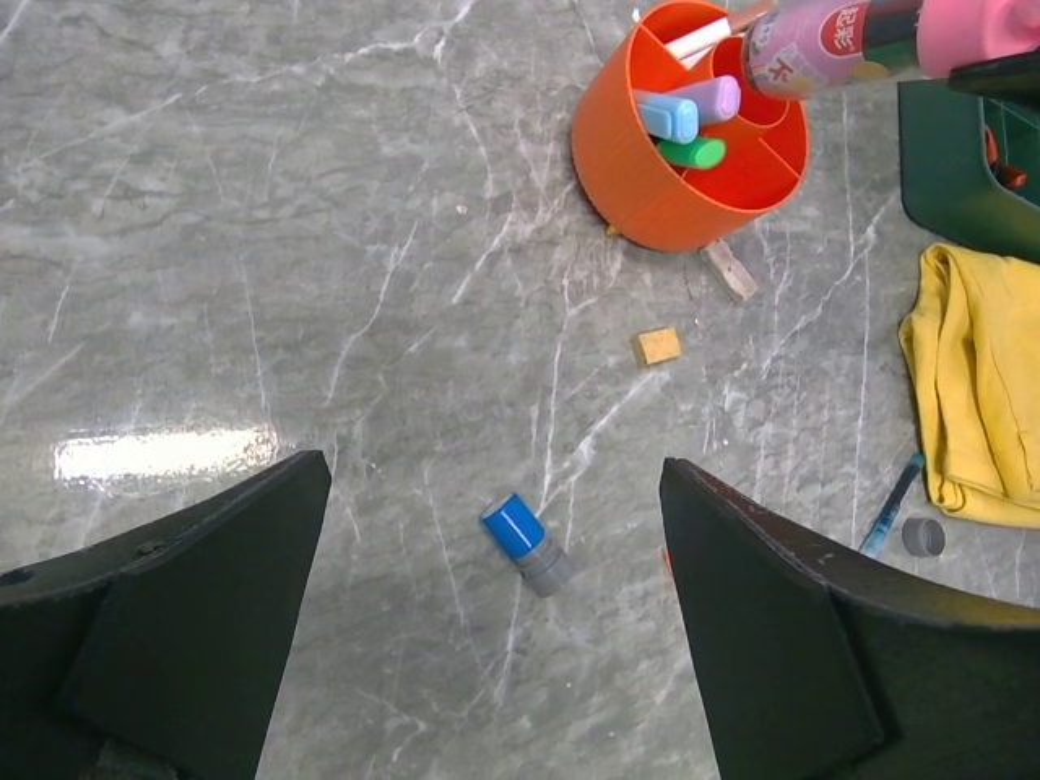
The breadth of the blue cap at (514,527) is about 1 in.
The distance between the camera and the orange organiser at (670,210) comes out to 16 in.
Between the yellow eraser at (655,345) and the blue cap at (514,527), the object deeper in the scene is the yellow eraser.
